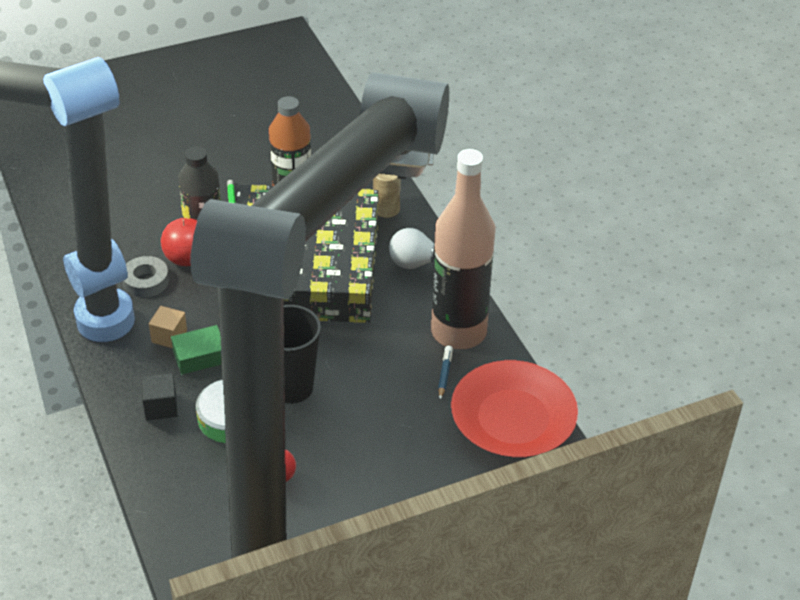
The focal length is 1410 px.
The cube seen at x=159, y=396 appears at a camera distance of 1.77 m.
In this image, the depth of the pencil seen at x=445, y=370 is roughly 1.86 m.
The bottle seen at x=288, y=139 has a depth from the camera of 2.03 m.
The photo places the point at x=537, y=413 at a depth of 1.81 m.
Between the point at x=58, y=214 and the point at x=587, y=414, the object deeper in the scene is the point at x=587, y=414.
distance from the cube seen at x=159, y=396 to the bottle seen at x=288, y=139 is roughly 0.46 m
Going straight from the point at x=536, y=429 to the pencil seen at x=445, y=370 covers 0.15 m.
Given the point at x=188, y=86 and the point at x=536, y=429, the farther one from the lens is the point at x=188, y=86.
